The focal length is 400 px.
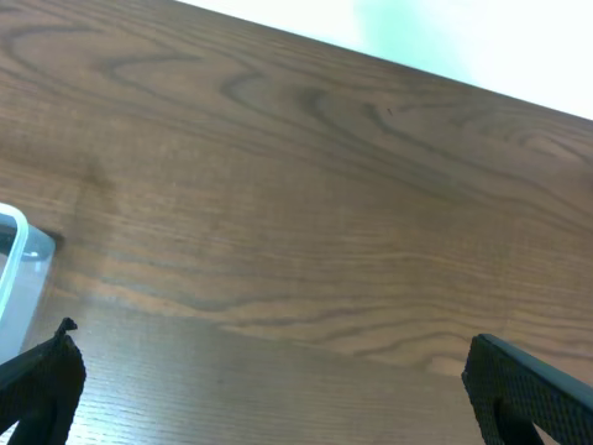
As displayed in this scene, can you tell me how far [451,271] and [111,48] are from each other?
0.460 metres

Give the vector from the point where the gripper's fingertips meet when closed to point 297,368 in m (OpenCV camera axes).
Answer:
(0.006, 0.115, 0.316)

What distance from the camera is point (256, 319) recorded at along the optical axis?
412 mm

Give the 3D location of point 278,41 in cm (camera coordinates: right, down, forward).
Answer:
(-2.2, -21.8, 48.0)

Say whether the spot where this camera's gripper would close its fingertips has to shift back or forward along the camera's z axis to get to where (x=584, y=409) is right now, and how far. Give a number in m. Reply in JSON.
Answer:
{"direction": "back", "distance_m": 0.029}

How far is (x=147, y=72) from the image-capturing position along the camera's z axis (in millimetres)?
440

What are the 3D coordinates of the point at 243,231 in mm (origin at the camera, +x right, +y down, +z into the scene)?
(-57, 10, 427)

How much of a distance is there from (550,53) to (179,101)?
410mm

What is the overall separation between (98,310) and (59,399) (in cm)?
33.5

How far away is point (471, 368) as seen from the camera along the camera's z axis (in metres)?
0.097

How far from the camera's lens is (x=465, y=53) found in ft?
1.544

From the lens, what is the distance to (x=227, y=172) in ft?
1.431

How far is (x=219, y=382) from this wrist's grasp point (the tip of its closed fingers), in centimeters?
33.0

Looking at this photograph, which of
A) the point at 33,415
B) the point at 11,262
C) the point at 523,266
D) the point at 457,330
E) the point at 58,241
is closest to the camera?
the point at 33,415

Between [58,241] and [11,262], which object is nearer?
[11,262]

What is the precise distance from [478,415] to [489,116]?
0.503m

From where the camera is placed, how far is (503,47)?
1.486 ft

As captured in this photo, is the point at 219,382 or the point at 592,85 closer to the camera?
the point at 219,382

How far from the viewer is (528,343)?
0.467 m

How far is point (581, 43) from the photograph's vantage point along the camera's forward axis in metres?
0.431

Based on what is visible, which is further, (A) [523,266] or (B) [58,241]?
(A) [523,266]

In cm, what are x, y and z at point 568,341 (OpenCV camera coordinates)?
(31.2, 13.7, 47.8)

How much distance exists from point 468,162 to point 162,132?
0.363 m

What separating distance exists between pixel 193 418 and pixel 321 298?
17.4 centimetres

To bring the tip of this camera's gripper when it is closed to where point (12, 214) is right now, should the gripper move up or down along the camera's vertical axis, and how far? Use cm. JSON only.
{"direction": "up", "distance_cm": 4.0}

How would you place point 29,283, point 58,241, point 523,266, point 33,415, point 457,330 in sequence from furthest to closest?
point 523,266 > point 457,330 > point 58,241 > point 29,283 > point 33,415

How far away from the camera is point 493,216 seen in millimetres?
491
